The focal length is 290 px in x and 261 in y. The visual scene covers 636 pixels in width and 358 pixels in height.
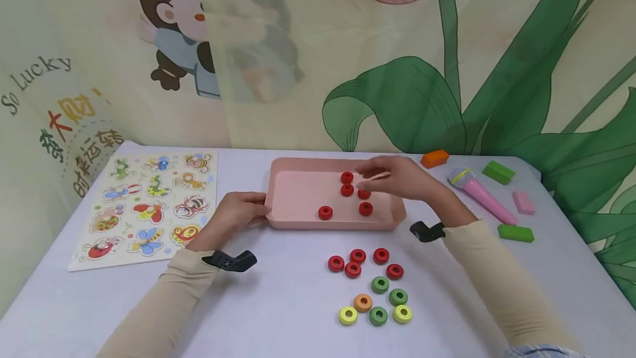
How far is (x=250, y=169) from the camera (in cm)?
65.5

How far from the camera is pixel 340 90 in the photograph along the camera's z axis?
617 mm

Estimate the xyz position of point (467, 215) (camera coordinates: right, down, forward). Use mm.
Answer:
(215, 59, 413)

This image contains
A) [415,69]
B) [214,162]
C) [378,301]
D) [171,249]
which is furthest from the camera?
[214,162]

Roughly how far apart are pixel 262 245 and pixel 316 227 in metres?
0.11

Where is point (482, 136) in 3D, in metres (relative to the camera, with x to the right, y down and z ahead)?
(0.400, -0.114, 0.708)

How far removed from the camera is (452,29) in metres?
0.52

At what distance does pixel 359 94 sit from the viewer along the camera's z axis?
623 millimetres

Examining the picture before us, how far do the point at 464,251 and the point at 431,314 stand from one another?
0.486 feet

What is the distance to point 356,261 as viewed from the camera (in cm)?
50.3

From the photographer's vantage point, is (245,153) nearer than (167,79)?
No

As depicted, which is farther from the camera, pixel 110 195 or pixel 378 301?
pixel 110 195

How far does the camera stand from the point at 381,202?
0.62 meters

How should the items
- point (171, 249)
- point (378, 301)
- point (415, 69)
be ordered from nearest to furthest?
point (378, 301) < point (171, 249) < point (415, 69)

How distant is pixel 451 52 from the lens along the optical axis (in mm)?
554

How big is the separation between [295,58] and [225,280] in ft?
1.49

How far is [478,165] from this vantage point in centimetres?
72.2

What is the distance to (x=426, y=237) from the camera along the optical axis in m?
0.47

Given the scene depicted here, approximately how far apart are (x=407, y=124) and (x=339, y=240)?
34.2cm

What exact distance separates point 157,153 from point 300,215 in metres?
0.37

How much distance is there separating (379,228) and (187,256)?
13.74 inches

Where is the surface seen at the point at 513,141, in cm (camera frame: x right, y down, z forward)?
(49.2, -10.6, 72.7)

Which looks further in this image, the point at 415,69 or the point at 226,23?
the point at 415,69
